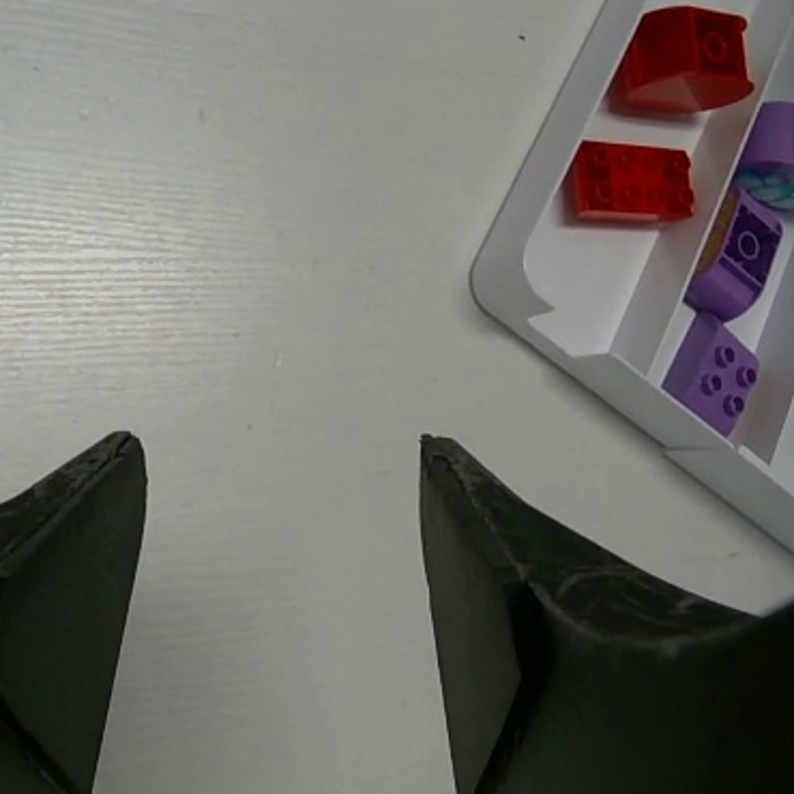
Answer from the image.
Operator: left or right: which way should the purple brick at (715, 372) move to be centred horizontally in the shot?
1. right
2. left
Robot: 2
Operator: Would a 30 cm advance of the gripper leave its fingertips short of the spot where they're even with the purple brick at (715, 372)?
1. Yes
2. No
Robot: 2
